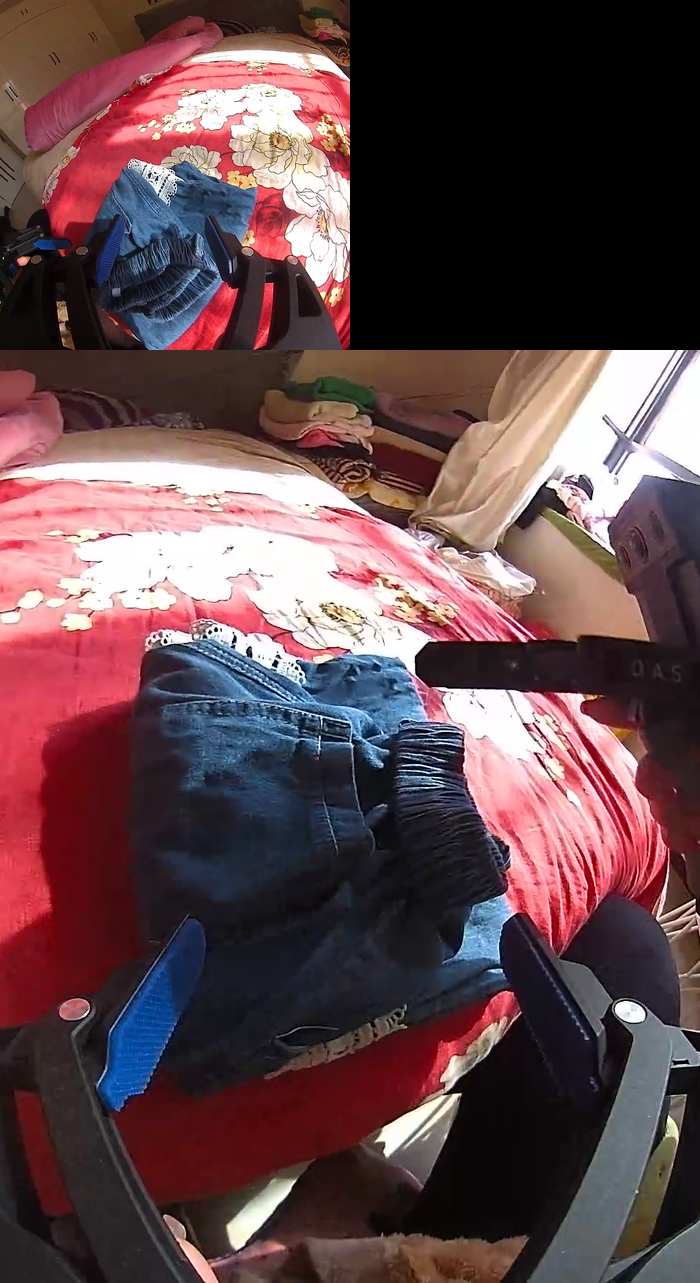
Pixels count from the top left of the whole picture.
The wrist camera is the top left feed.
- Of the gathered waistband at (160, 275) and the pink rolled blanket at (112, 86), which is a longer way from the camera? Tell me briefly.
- The more distant is the pink rolled blanket.
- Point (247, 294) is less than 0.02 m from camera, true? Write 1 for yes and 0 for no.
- 0
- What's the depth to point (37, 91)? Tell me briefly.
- 1.415 m from the camera.
